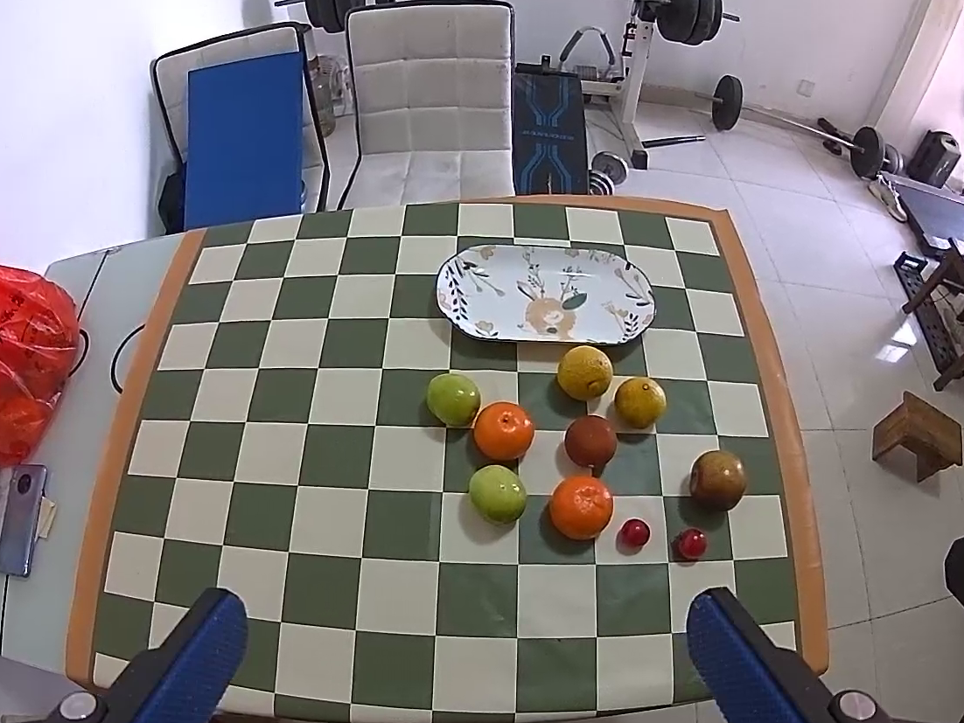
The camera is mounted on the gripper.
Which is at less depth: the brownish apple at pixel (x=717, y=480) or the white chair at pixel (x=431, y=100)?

The brownish apple is in front.

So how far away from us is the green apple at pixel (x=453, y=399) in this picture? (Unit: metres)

About 0.563 metres.

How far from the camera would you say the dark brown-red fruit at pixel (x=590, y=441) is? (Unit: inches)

That's 21.1 inches.

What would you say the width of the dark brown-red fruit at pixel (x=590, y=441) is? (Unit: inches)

2.2 inches or so.

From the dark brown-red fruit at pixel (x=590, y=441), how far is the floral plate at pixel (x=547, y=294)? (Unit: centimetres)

I get 22.8 centimetres.

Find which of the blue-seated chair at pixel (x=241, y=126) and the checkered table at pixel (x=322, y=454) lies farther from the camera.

The blue-seated chair lies farther out.

